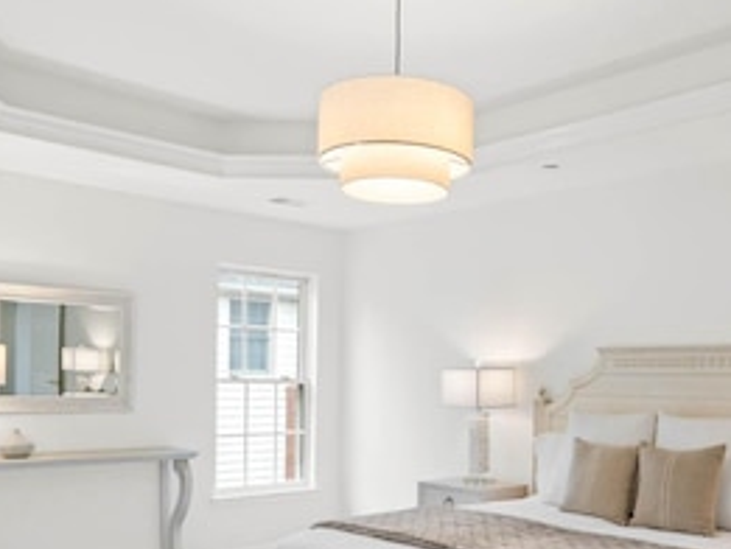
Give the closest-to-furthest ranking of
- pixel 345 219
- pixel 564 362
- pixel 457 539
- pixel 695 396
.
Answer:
1. pixel 457 539
2. pixel 695 396
3. pixel 564 362
4. pixel 345 219

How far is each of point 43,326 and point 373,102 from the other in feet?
11.0

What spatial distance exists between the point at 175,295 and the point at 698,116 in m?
3.53

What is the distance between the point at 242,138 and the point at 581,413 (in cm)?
244

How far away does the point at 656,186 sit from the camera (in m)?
4.72

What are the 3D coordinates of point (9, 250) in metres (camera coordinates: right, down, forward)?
(-2.00, -0.10, 5.23)

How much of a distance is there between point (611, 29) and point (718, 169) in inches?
51.1

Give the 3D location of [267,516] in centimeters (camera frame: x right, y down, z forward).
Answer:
(-69, 174, 610)

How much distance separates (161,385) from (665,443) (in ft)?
10.8

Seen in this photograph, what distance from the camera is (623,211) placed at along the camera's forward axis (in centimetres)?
487

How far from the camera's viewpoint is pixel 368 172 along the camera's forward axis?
2811mm

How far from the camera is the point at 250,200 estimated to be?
5.67 m

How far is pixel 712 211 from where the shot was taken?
4.43 meters

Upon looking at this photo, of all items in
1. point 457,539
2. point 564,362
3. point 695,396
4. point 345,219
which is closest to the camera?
point 457,539

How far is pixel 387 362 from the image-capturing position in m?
6.29

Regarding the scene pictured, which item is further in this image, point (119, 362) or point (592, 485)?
point (119, 362)

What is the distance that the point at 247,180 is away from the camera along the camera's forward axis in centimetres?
507

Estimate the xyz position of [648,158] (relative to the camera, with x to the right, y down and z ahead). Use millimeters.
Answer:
(1464, -587, 4412)

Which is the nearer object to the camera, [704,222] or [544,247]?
[704,222]

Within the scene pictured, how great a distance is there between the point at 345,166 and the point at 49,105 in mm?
2156

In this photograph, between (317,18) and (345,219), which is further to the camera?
(345,219)

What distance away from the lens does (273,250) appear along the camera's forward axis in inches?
250

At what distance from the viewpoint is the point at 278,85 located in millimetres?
4401
